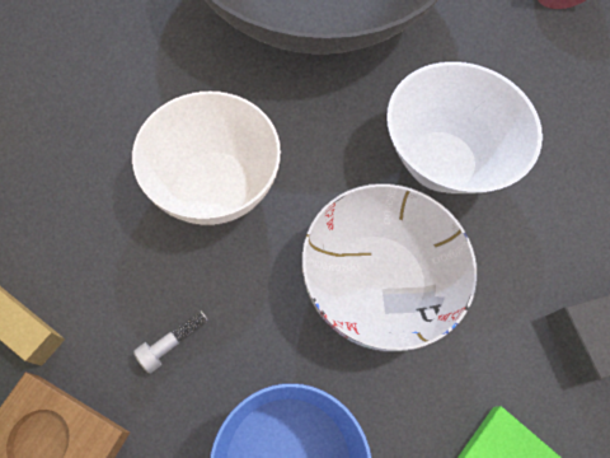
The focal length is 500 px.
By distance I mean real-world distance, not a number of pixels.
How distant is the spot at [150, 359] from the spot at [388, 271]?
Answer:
About 14.2 cm
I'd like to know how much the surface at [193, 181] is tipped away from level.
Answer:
About 0 deg
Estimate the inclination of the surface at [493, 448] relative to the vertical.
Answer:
About 90 deg
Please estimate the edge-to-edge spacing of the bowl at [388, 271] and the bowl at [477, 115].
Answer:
About 0.8 cm
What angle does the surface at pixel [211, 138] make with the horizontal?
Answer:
About 57 deg
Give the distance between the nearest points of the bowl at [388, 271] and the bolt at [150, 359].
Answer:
About 5.9 cm
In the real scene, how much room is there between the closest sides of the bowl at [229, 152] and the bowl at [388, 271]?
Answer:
About 3.1 cm
